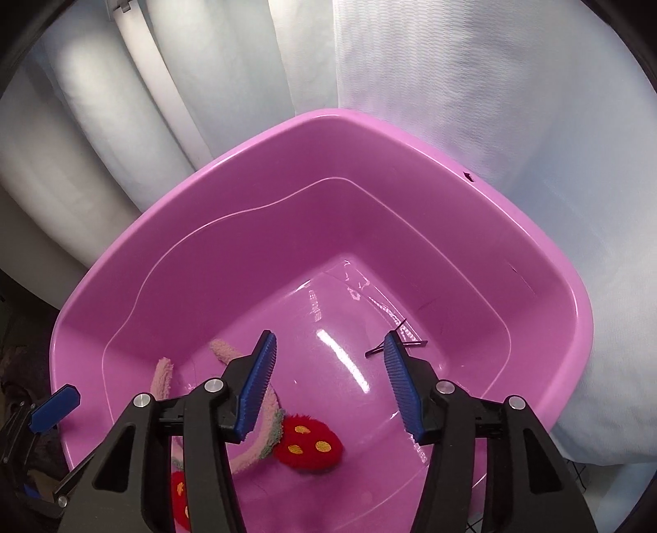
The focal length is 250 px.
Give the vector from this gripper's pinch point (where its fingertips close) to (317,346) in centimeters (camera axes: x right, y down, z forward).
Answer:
(-1.5, 3.7, 14.5)

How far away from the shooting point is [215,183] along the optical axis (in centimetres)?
16.8

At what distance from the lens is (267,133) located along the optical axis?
0.551 ft

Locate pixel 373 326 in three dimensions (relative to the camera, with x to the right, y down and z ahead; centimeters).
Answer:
(4.8, 5.2, 27.4)

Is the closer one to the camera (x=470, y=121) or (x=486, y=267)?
(x=470, y=121)

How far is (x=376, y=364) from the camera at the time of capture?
256mm

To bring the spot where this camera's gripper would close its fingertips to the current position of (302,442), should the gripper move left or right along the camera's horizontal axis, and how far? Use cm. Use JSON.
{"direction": "left", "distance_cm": 2.7}

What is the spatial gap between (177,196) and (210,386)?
147mm

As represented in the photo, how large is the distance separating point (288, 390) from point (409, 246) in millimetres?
194

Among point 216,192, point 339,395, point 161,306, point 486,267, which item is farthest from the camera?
point 339,395

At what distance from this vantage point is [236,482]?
0.209 meters

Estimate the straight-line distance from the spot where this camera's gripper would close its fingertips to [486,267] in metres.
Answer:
0.105

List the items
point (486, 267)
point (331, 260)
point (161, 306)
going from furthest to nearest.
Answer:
point (331, 260)
point (161, 306)
point (486, 267)

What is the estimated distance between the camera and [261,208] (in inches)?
8.26

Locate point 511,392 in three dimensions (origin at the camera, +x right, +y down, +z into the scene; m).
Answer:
(0.092, 0.057, 0.095)

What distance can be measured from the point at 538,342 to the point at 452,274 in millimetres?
83

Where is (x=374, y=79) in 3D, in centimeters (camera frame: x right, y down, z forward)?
(2.8, -12.8, 12.2)

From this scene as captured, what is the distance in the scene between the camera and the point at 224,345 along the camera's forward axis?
275 millimetres

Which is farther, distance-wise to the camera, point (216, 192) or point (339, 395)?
point (339, 395)

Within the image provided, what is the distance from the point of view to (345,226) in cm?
26.6

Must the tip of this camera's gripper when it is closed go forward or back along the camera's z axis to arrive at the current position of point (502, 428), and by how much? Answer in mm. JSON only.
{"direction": "back", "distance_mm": 71}

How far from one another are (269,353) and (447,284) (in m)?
0.143

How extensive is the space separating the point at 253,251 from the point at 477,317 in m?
0.208

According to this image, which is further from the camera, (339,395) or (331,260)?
(331,260)

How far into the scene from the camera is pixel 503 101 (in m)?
0.072

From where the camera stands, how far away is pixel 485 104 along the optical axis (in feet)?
0.260

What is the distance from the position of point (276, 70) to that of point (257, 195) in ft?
0.644
